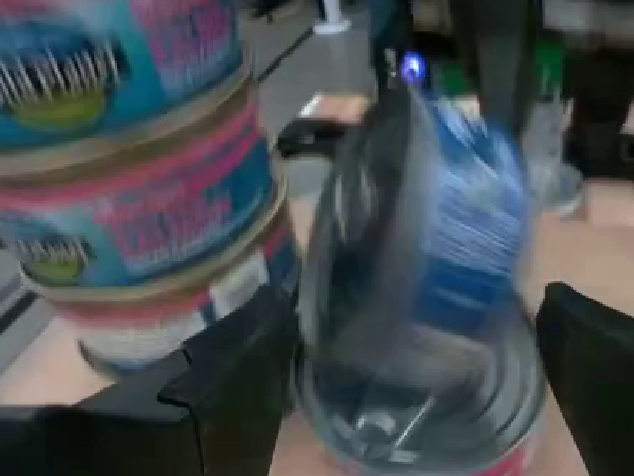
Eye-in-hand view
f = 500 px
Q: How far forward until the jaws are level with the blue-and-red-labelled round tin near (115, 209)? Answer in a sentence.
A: The blue-and-red-labelled round tin near (115, 209) lies ahead of the gripper tips, along the gripper axis, by 1.2 centimeters.
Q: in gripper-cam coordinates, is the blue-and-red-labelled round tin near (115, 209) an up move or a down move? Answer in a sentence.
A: For the fingers to point right at the blue-and-red-labelled round tin near (115, 209), the wrist-cam view says move up.
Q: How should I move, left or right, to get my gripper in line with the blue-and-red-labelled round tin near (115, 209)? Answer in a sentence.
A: Measured against the claw, the blue-and-red-labelled round tin near (115, 209) lies left.
